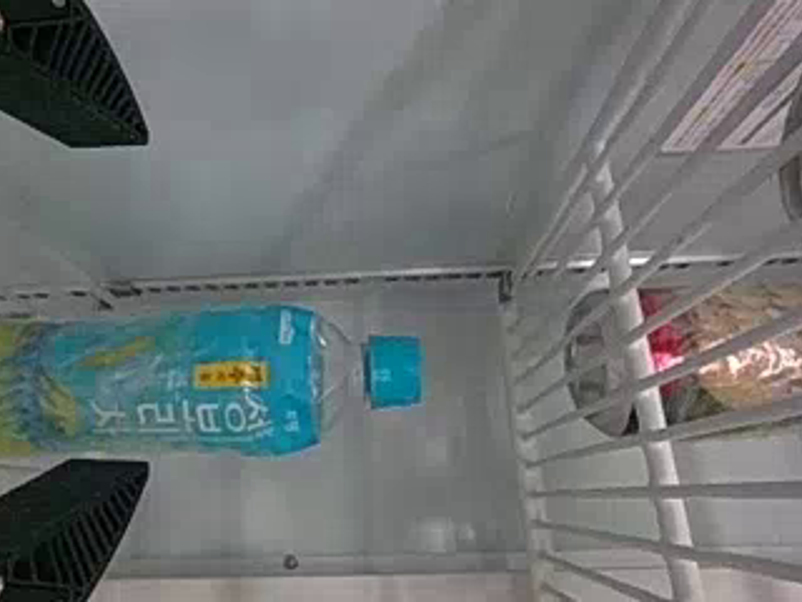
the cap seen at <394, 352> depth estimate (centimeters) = 23.0
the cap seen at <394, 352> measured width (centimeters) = 2.2
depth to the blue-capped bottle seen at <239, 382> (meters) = 0.213
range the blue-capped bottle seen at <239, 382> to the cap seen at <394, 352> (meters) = 0.065
